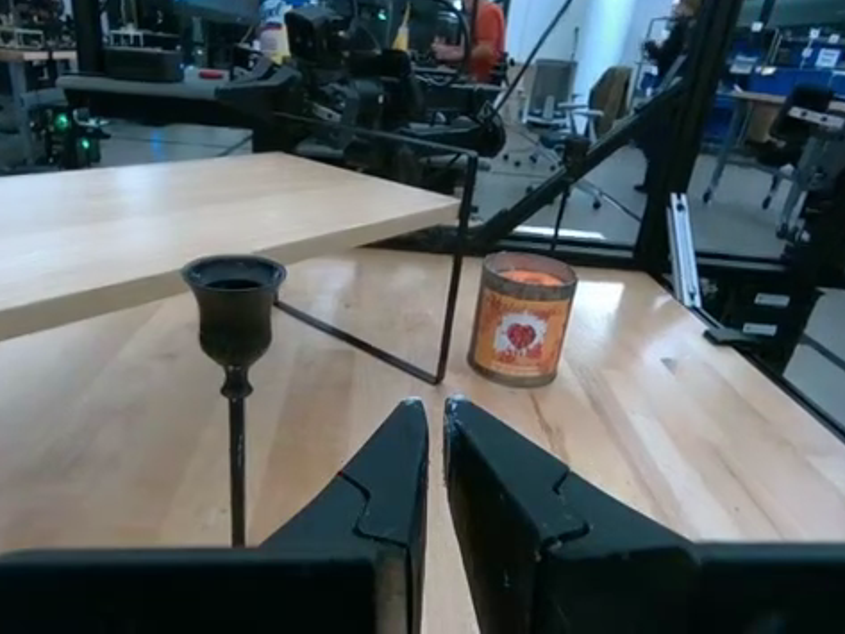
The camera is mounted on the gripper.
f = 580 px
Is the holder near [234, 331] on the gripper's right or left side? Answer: Hmm, left.
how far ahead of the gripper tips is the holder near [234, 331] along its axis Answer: 70 millimeters from the fingertips.
